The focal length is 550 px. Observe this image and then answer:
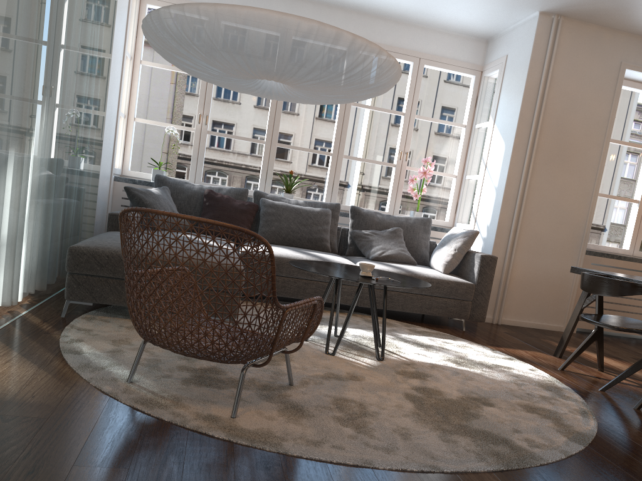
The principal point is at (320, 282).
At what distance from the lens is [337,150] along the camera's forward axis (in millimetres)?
5660

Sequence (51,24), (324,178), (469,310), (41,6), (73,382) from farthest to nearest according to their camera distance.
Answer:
(324,178) > (469,310) > (51,24) > (41,6) > (73,382)

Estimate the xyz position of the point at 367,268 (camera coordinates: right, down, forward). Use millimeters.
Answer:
(258, -77, 3109)

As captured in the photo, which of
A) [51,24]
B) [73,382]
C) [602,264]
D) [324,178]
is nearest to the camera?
[73,382]

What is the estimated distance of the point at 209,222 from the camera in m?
1.85

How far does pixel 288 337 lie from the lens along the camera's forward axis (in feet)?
7.16

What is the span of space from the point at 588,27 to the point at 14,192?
4846 millimetres

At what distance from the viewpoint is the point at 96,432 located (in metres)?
1.77

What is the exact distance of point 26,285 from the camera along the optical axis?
2.98 metres

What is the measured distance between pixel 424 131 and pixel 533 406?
5393cm

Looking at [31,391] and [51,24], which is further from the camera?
[51,24]

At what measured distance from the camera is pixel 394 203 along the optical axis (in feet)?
19.2

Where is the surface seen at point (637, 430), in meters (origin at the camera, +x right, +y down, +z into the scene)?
(1.52, 0.71, 2.66)

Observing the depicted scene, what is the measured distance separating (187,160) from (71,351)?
6054 centimetres

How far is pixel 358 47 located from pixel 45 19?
1559 mm

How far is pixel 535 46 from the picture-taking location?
488 centimetres

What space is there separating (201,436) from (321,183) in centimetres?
5755

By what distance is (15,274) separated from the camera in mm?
2798

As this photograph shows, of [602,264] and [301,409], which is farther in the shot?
[602,264]

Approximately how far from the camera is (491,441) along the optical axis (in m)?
2.20

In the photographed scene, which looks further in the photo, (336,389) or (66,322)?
(66,322)

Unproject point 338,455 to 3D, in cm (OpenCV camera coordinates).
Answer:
(6, 58, 185)

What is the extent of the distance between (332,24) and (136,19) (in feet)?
6.06
